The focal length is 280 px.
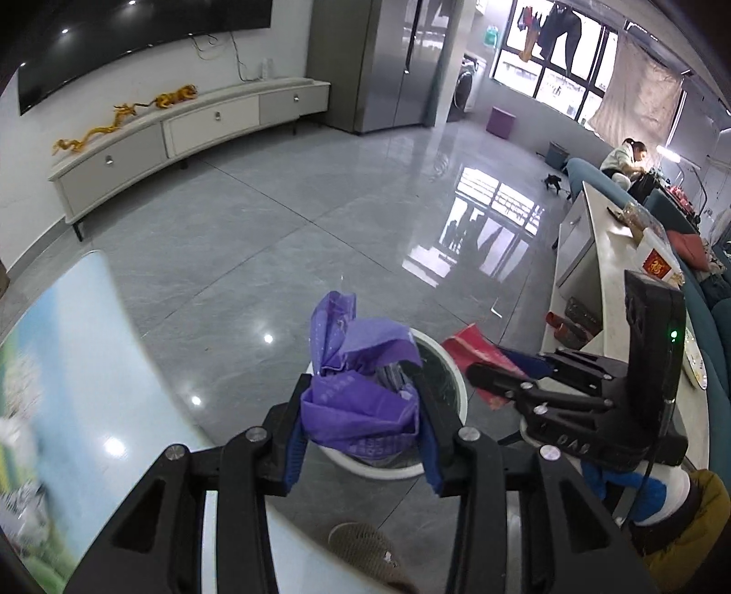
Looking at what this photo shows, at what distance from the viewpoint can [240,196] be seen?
3.603 ft

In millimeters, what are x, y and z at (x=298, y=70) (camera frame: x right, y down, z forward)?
(-465, -1747, 1473)

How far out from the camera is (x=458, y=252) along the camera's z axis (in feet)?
3.384

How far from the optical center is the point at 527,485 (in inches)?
2.43

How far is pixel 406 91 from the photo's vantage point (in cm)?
166.9

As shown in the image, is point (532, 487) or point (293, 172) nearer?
point (532, 487)

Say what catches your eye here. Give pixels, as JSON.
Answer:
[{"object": "crumpled purple bag", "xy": [361, 402]}]

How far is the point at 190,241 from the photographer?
35.18 inches

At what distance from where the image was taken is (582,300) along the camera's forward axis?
0.720 meters

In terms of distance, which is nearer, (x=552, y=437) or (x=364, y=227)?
(x=552, y=437)

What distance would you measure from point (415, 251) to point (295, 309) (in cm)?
49.0

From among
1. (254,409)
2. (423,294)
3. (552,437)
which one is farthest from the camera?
(423,294)

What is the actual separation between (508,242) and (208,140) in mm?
1642

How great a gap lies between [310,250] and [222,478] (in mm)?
915

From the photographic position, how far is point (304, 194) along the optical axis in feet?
3.749

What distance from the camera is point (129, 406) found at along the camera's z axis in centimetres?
14.4

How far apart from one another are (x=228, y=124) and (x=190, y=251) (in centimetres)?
90.1

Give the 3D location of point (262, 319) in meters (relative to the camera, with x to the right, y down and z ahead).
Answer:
(-0.274, 0.033, 0.738)
